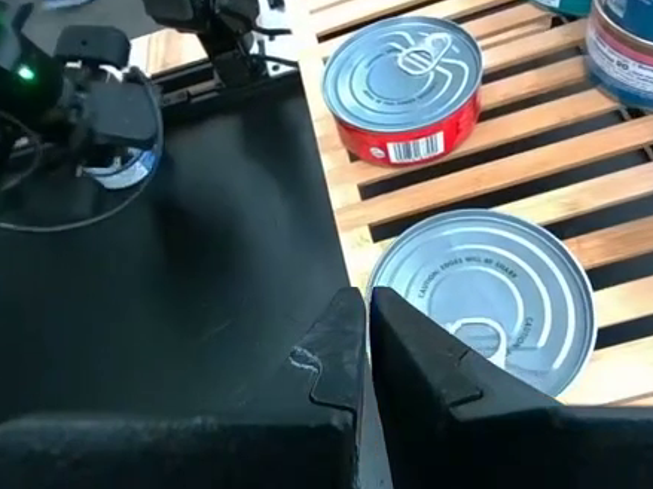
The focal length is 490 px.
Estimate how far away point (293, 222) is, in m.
0.475
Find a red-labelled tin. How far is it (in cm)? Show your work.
Position in the image: (403, 86)
Opposite edges: (322, 91), (479, 91)
Size in pixels = 479 - 322 = 157 px
True size ~ 8.2 cm
Distance = focal length * true size / size in pixels = 490 * 8.2 / 157 = 25.6 cm
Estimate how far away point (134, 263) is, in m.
0.496
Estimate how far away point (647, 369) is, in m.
0.193
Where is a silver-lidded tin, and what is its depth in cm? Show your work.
Position in the image: (487, 300)
Opposite edges: (400, 235), (595, 337)
Size in pixels = sqrt((595 - 400)**2 + (337 - 235)**2) = 220 px
True size ~ 8.3 cm
Distance = focal length * true size / size in pixels = 490 * 8.3 / 220 = 18.5 cm
